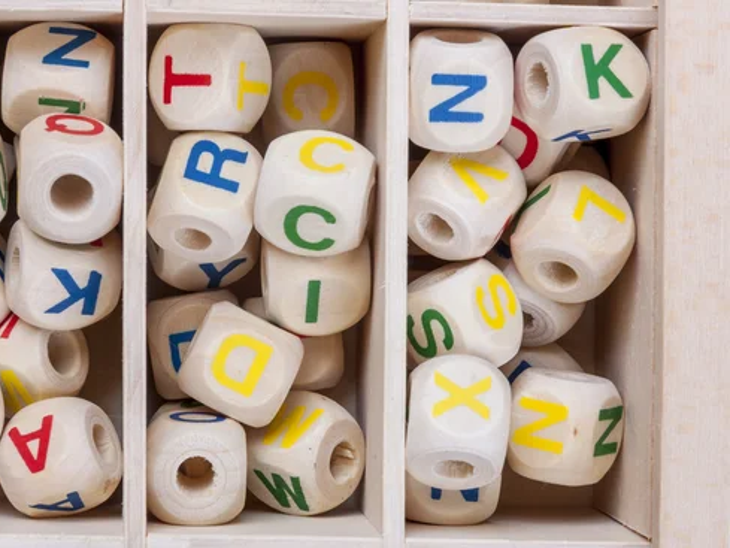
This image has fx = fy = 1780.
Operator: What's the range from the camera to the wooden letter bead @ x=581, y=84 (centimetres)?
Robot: Approx. 15.7 centimetres.
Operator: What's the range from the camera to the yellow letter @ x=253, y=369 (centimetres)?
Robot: Approx. 16.0 centimetres.
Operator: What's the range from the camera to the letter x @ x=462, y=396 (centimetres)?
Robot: Approx. 15.7 centimetres.
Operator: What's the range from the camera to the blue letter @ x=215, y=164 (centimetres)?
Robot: Approx. 15.9 centimetres.
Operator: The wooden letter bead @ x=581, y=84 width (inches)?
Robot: Approx. 0.4 inches.
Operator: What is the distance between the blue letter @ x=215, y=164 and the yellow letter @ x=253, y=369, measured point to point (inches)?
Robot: Approx. 0.7 inches.
